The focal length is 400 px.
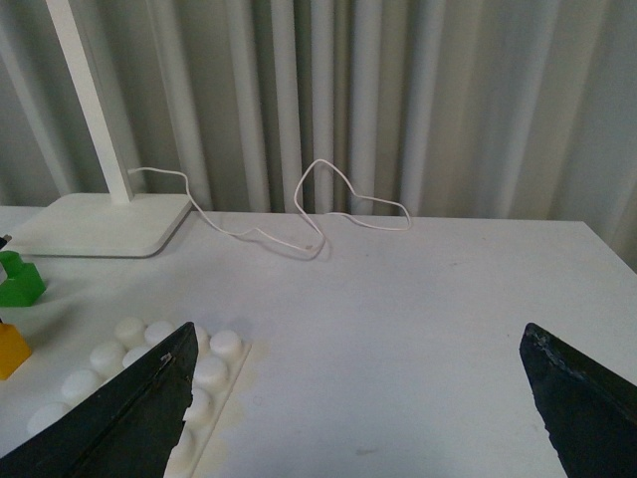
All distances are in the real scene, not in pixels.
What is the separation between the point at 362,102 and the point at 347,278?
239mm

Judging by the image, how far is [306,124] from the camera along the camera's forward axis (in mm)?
569

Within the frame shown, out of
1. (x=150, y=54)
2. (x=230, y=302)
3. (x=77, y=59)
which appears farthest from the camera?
(x=150, y=54)

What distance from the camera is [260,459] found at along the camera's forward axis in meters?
0.278

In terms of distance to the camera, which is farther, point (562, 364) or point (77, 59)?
point (77, 59)

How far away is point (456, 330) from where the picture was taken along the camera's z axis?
384mm

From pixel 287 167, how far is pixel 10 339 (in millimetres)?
381

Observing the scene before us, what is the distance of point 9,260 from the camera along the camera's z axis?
0.411 metres

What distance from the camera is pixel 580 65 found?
50.2 cm

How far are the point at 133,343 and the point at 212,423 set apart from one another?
0.111 meters

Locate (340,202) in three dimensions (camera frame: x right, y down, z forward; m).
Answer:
(0.034, -0.064, 0.613)

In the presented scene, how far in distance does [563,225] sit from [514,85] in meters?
0.210

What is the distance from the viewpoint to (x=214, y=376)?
312 mm

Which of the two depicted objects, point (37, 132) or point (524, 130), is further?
point (37, 132)

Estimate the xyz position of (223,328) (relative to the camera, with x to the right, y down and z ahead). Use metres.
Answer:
(-0.095, 0.084, 0.393)

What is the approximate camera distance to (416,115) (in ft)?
1.753

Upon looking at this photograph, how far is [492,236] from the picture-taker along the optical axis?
0.538m
